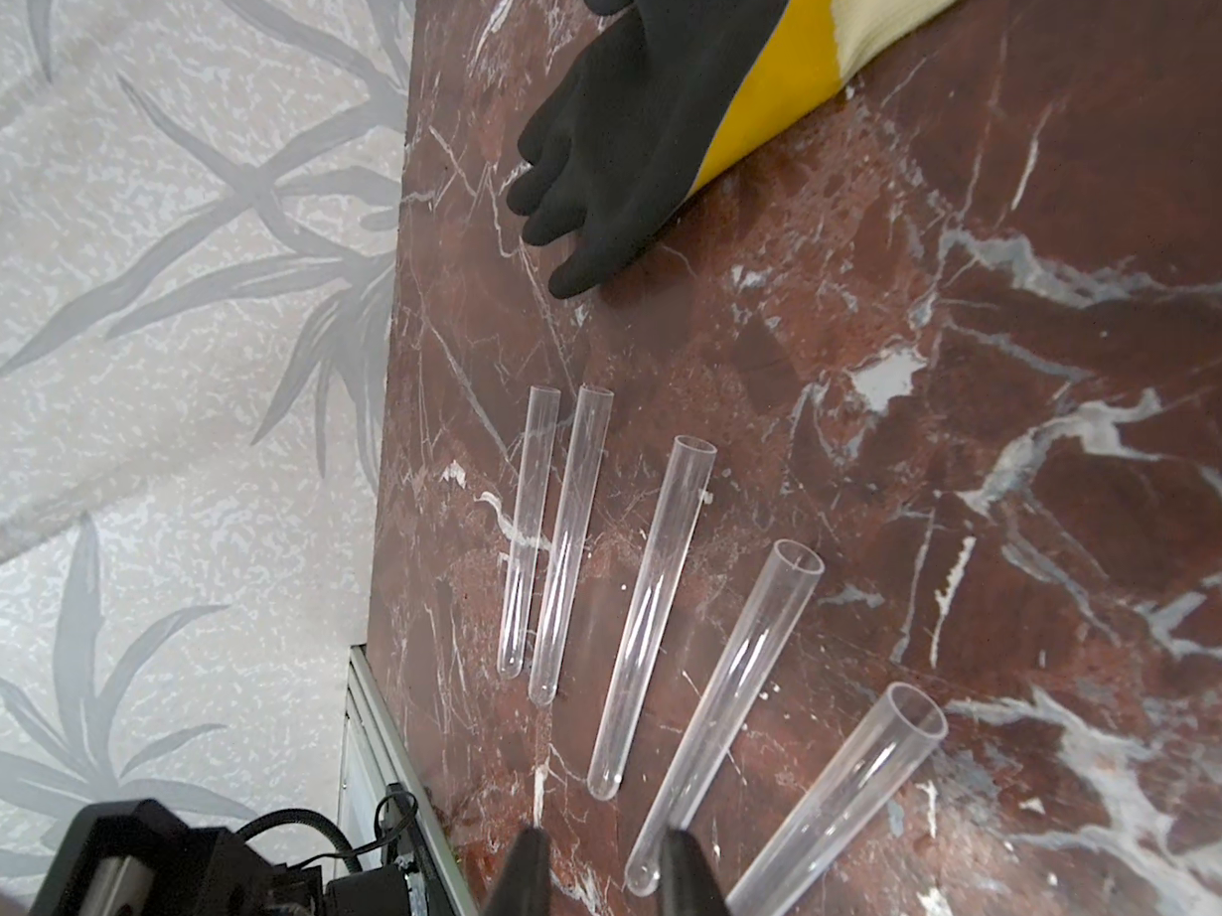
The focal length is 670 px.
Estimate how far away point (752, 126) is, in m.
0.205
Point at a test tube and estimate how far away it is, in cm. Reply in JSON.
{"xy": [592, 401], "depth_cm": 29.3}
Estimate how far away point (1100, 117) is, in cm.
13.8
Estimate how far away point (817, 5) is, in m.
0.185
